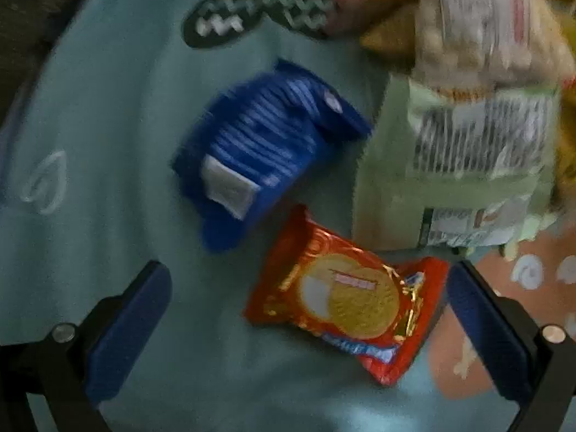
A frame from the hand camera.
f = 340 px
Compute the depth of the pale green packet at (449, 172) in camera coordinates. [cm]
around 13.0 centimeters

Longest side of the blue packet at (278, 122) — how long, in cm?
around 8.7 centimeters

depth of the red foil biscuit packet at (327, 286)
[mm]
around 140 millimeters

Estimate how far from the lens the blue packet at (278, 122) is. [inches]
around 5.9 inches

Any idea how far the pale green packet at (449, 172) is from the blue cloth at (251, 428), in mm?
around 150 millimeters

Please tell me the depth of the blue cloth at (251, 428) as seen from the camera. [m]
around 0.126 meters

